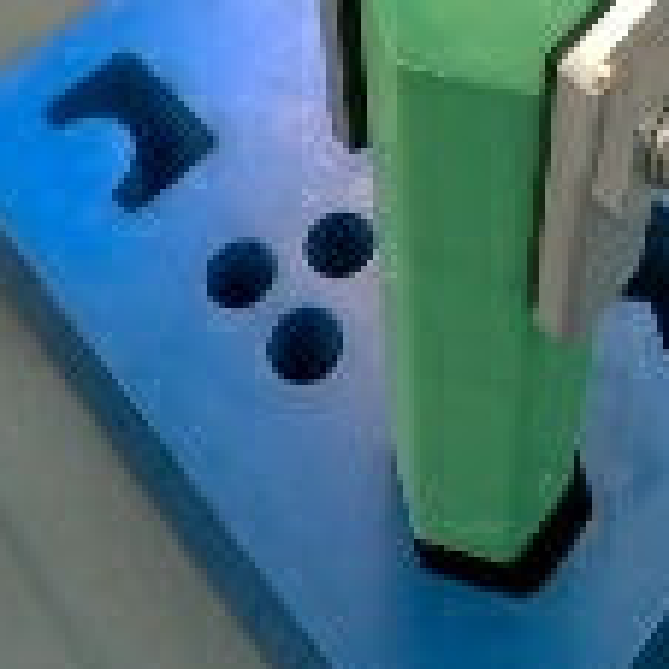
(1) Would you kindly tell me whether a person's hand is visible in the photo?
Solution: No, there is no person's hand visible in the photo.
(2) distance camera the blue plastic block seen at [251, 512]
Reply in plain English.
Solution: 0.21 m, roughly.
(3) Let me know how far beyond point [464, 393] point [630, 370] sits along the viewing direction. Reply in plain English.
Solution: Something like 0.06 m.
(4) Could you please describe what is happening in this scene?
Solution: A green, straight-sided block is held upright between metallic gripper jaws over a blue board. Its lower end is at a dark, angular opening in the board. The board also has three round holes and a notched, curved cutout, and it rests on a greyish surface.
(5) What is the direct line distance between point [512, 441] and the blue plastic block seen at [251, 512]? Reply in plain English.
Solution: 0.07 m
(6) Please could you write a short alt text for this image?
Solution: A gripper holds a green block at an angular opening in a blue board with variously shaped holes.
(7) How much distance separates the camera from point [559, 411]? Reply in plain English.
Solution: Its depth is about 0.16 m.
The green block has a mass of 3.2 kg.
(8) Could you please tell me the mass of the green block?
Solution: 3.2 kg
